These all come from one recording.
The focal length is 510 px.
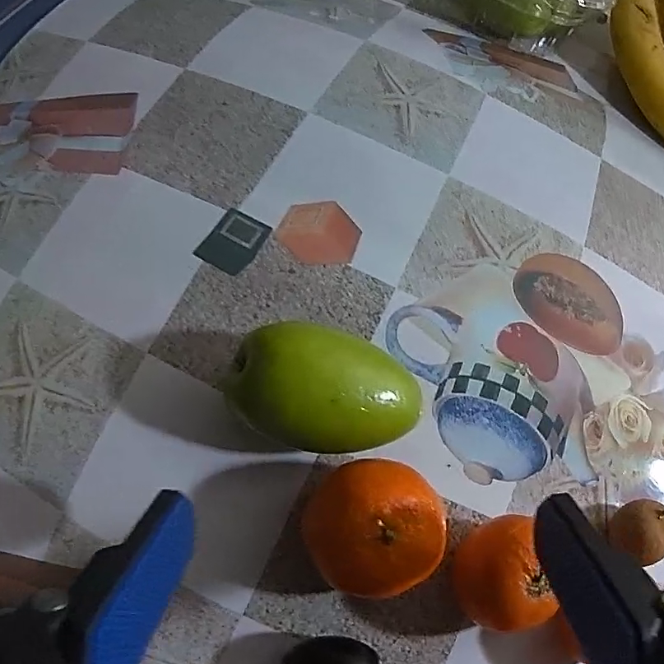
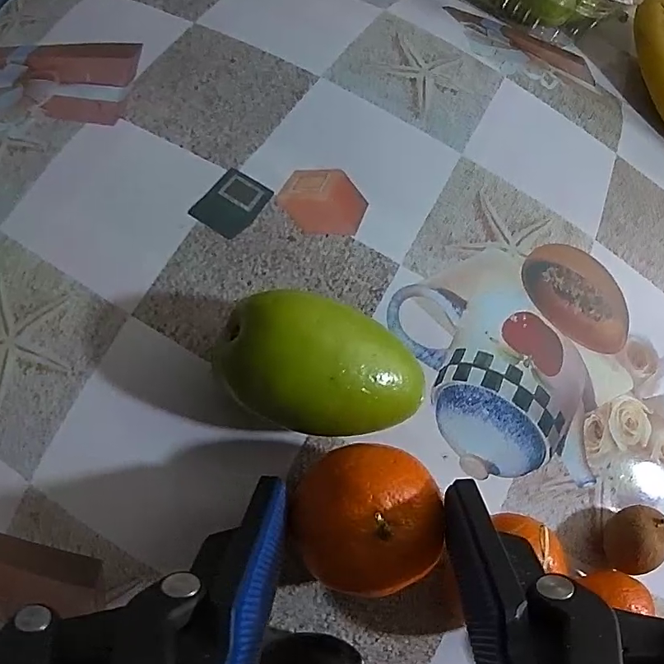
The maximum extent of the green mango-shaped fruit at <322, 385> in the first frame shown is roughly 5.4 centimeters.
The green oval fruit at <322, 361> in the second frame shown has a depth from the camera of 12.1 centimeters.
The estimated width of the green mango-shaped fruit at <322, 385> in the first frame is 3.5 centimeters.
